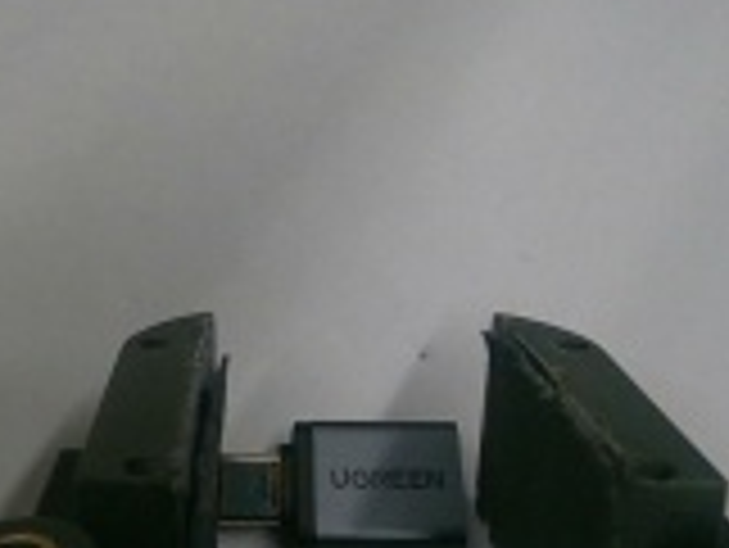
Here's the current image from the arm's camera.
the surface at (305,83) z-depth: 144 millimeters
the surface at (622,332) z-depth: 128 millimeters
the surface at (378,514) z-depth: 106 millimeters
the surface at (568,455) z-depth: 79 millimeters
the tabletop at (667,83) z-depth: 151 millimeters
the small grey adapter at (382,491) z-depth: 107 millimeters
